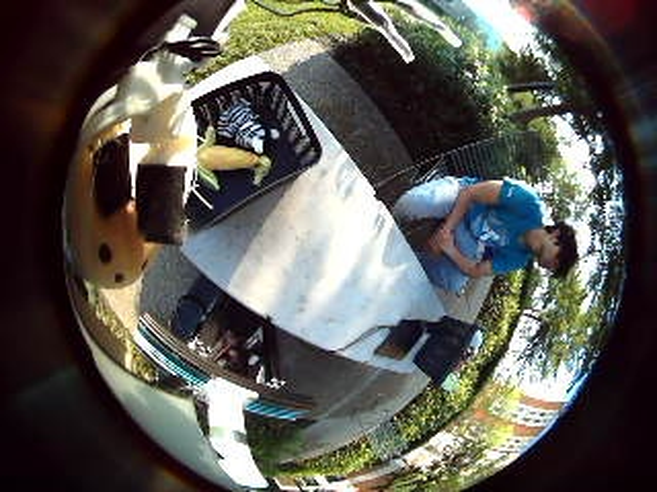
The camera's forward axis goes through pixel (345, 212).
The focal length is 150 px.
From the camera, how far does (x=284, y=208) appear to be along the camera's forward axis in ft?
1.443

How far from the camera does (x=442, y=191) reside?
62.8cm

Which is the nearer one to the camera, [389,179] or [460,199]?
[460,199]

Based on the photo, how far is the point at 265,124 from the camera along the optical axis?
1.265ft

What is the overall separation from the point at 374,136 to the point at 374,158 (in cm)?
20.7

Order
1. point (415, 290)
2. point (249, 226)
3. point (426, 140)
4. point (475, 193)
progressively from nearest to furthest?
point (249, 226) → point (475, 193) → point (415, 290) → point (426, 140)

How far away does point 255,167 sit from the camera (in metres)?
0.374

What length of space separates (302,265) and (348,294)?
21.7cm

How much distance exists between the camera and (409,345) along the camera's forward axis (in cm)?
78.1

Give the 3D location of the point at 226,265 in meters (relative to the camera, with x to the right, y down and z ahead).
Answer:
(-0.336, 0.112, 0.380)

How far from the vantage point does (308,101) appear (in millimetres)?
903

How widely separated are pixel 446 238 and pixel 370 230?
0.469 meters

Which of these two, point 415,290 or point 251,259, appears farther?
point 415,290

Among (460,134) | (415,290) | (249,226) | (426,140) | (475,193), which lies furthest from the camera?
(426,140)

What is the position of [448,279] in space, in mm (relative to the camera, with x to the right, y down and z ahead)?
(660, 324, 800)

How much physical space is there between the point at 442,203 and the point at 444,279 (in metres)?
0.505

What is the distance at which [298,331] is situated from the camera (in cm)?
49.6

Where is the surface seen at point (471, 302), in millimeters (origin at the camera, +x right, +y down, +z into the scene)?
(2468, 1431, 2164)

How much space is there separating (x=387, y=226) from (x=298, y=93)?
1.116 meters

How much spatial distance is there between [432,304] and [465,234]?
49.0cm

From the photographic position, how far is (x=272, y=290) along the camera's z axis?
1.459 feet

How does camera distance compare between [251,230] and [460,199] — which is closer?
[251,230]

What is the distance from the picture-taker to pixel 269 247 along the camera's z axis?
43.1 centimetres
